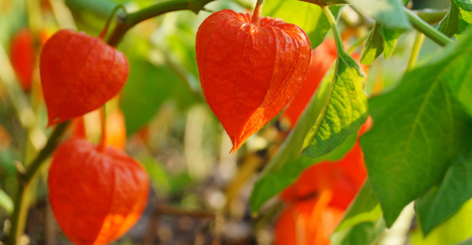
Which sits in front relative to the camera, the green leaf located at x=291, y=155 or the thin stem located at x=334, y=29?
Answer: The thin stem is closest.
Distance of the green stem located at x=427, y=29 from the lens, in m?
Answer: Maybe 0.259m.
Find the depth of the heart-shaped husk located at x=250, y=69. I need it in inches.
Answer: Roughly 9.9in from the viewpoint.
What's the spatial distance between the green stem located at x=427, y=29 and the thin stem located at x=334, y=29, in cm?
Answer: Roughly 3.5cm.
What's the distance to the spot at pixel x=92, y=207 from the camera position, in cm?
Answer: Roughly 33.8cm.
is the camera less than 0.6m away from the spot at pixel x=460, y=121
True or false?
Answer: True
